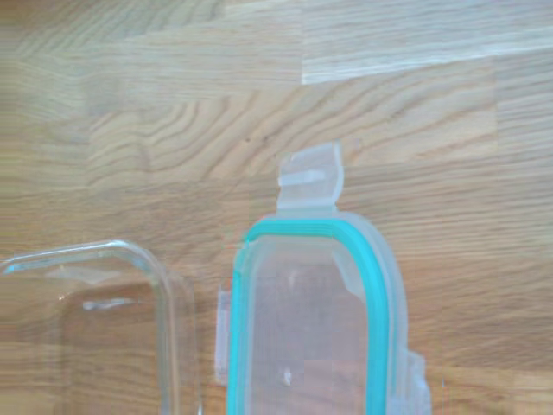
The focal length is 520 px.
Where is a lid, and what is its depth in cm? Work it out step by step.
Position in the image: (296, 354)
Edge pixels: (233, 278), (400, 278)
Span in the image = 400 − 233 = 167 px
Real span ≈ 9.2 cm
Distance from the camera = focal length × real span / span in the image = 520 × 9.2 / 167 = 28.6 cm
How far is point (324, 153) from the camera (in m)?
0.284
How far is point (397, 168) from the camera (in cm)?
26.8
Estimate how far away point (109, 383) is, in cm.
31.0
